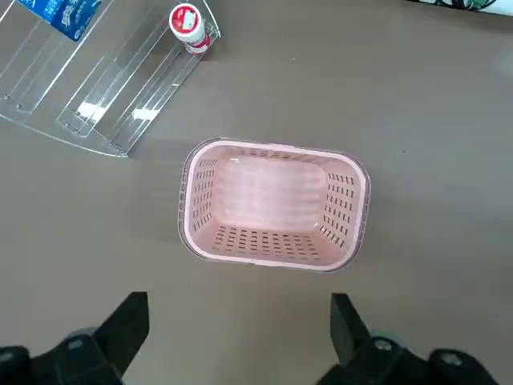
Prompt: Quick one: gripper-relative move to the blue packet at column 66, row 12, all three components? Use m.
Response: 0.236 m left, 0.250 m up, 0.260 m forward

